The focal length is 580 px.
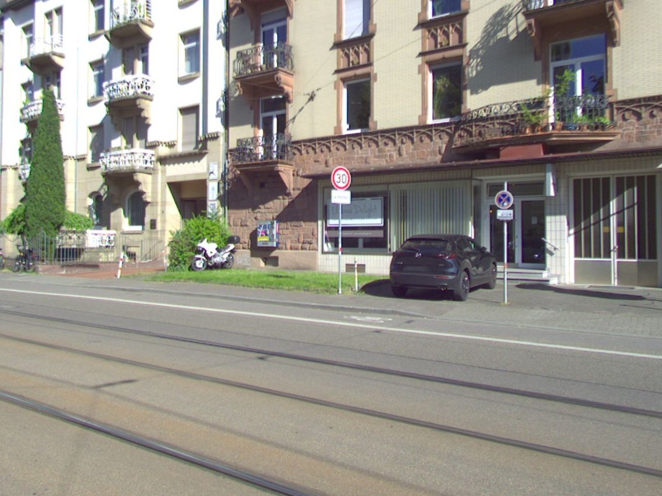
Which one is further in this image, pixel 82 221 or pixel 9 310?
pixel 82 221

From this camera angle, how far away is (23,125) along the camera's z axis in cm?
3444

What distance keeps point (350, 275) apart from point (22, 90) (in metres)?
28.0

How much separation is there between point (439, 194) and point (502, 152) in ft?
8.97

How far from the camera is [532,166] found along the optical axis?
17.8 m

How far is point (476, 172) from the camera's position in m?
18.7

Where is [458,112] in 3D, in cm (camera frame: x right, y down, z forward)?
(423, -441, 1944)

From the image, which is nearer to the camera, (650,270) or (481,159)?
(650,270)

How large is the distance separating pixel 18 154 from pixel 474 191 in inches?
1148

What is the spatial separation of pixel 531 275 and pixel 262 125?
41.1 feet

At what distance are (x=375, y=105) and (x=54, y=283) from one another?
14.8m

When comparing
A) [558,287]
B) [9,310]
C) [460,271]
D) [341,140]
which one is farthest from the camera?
[341,140]

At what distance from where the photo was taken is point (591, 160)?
1691 cm

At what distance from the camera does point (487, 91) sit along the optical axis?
60.7 feet

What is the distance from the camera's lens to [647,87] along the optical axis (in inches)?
636

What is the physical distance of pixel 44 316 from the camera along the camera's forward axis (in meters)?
10.7

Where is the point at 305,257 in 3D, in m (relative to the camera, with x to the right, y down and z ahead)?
(-1.01, 0.36, 22.40)

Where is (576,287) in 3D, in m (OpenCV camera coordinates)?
(6.72, 1.03, 16.53)

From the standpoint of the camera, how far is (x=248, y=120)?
24067mm

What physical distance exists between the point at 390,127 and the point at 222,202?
8416mm

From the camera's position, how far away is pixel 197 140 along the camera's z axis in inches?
1023

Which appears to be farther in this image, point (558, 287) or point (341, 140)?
point (341, 140)

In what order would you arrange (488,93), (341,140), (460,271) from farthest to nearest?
(341,140)
(488,93)
(460,271)
